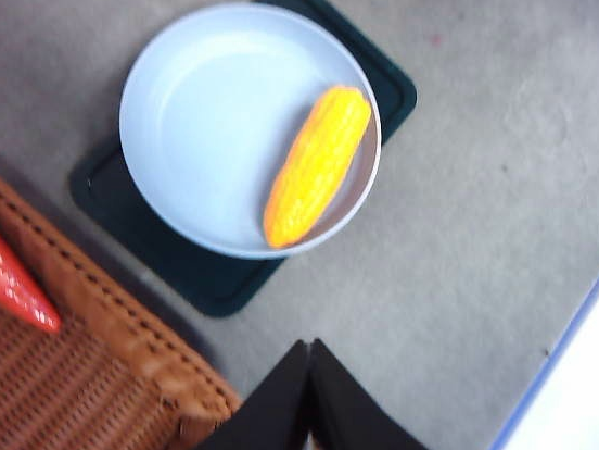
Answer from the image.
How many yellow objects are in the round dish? There is one yellow object in the round dish.
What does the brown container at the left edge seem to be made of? It seems to be made of a woven, wicker-like material.
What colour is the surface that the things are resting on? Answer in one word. Grey
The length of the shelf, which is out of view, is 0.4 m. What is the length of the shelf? The shelf is 0.4 m long.
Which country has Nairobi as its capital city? Nairobi is the capital city of Kenya.
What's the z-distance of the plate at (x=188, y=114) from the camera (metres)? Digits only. 0.412
